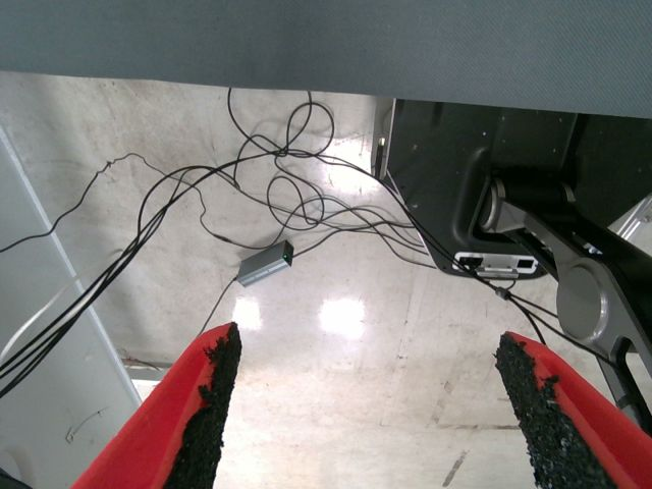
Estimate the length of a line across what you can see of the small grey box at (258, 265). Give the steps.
True size ≈ 20.7 cm
Edges: (238, 275), (292, 250)
Apparent size = sqrt((292 - 238)^2 + (275 - 250)^2) = 60 px
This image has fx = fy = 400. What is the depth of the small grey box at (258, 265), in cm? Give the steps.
Distance = focal length * true size / apparent size = 400 * 20.7 / 60 = 138.0 cm
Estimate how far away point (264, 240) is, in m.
1.402
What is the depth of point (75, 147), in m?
1.185
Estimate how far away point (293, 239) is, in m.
1.395
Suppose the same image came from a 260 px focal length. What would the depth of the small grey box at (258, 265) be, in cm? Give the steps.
Distance = focal length * true size / apparent size = 260 * 20.7 / 60 = 89.7 cm
